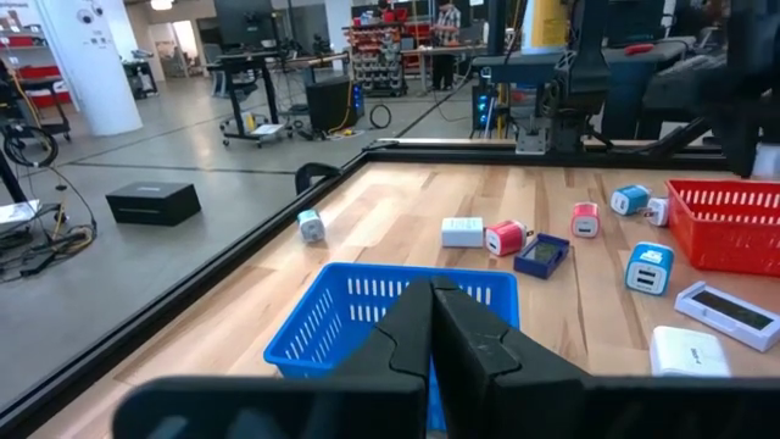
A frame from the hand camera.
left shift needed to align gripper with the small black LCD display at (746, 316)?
No
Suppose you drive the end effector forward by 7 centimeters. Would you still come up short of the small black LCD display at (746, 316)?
Yes
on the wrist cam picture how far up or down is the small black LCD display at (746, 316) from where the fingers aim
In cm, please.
Down by 11.4 centimeters
